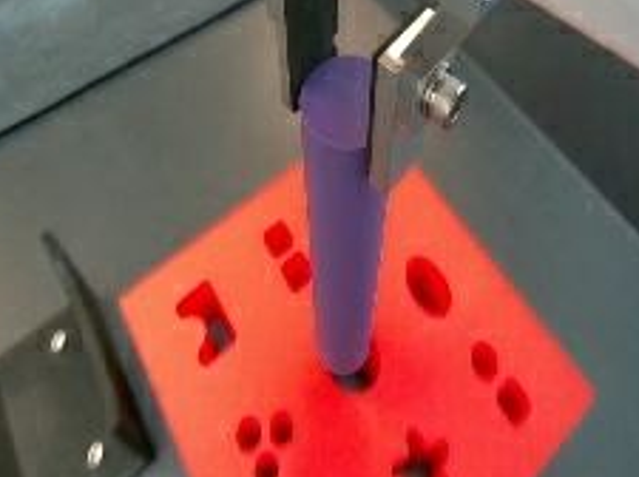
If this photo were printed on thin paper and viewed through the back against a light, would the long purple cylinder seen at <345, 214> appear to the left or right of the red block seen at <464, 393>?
right

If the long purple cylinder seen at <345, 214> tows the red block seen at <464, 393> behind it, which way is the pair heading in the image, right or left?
left

